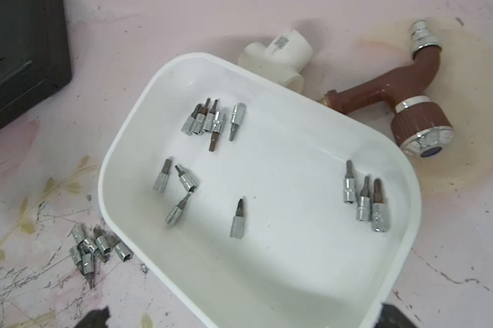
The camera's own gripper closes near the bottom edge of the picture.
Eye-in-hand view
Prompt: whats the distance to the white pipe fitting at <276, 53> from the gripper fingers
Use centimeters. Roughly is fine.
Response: 24 cm.

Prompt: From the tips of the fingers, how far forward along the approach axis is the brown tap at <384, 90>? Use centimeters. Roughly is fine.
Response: 20 cm.

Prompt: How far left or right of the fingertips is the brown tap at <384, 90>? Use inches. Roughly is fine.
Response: Right: 5 in.

